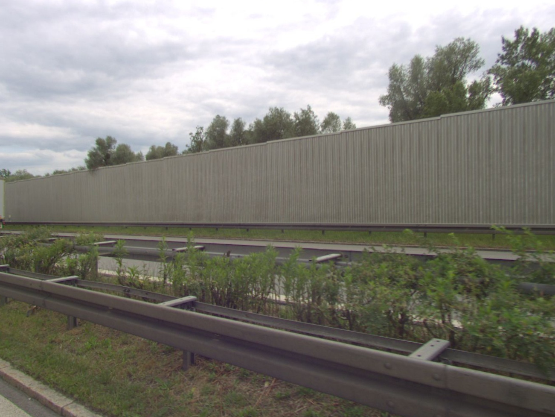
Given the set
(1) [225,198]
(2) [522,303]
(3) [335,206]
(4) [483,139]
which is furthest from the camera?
(1) [225,198]

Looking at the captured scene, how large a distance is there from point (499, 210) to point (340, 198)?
5.91 m

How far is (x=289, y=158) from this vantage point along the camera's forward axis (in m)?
20.3

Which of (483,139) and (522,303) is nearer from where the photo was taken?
(522,303)

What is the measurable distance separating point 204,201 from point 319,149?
25.5 feet

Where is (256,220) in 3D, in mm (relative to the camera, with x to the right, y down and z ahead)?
(-1094, 602, 21509)

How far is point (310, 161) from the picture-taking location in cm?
1957

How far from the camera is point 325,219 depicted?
19.2 m

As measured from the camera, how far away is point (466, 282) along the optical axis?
3012mm

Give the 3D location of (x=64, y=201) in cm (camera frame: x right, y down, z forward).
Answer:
(-1751, -55, 3336)

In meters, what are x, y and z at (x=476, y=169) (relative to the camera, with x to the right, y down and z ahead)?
(6.89, -1.32, 15.75)

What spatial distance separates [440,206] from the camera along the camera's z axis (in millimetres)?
16446

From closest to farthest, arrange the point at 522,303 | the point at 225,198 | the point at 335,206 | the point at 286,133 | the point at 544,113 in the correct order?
the point at 522,303 → the point at 544,113 → the point at 335,206 → the point at 225,198 → the point at 286,133

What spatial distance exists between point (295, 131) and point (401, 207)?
140ft

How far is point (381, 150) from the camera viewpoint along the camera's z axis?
58.0ft

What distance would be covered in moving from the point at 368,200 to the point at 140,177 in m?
15.6

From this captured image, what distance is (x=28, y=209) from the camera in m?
37.7

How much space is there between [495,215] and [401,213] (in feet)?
10.4

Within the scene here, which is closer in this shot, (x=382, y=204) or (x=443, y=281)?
(x=443, y=281)

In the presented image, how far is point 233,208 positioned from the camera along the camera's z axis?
879 inches

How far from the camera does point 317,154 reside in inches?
762

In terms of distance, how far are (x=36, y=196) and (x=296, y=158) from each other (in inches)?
1109

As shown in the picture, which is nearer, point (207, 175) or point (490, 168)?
point (490, 168)
